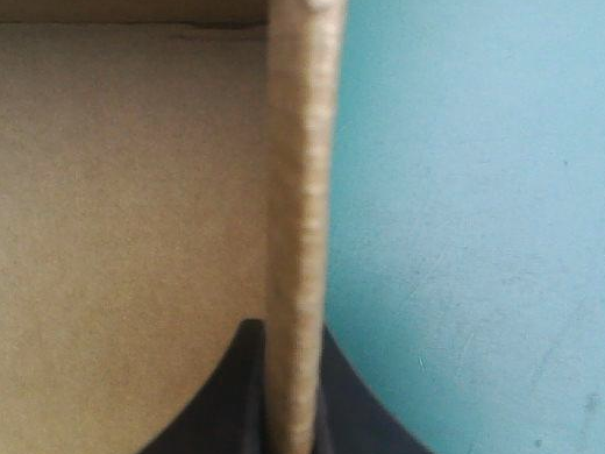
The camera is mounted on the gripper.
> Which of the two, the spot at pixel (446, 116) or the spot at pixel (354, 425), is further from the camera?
the spot at pixel (446, 116)
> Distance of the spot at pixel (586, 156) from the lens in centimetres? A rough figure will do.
approx. 38 cm
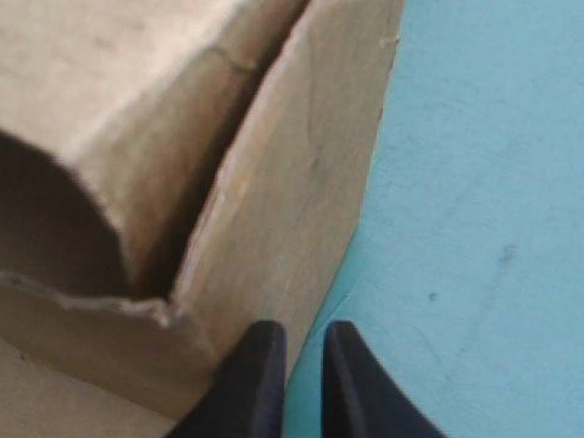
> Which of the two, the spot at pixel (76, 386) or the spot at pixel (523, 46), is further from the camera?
the spot at pixel (523, 46)
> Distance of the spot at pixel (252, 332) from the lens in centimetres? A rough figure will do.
approx. 11 cm
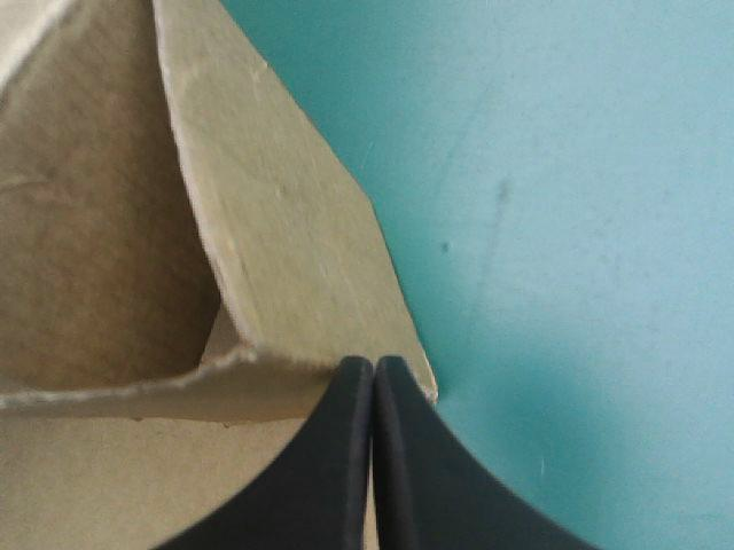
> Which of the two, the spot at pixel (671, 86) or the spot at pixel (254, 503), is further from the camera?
the spot at pixel (671, 86)
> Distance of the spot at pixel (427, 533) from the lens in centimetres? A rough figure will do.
approx. 6 cm
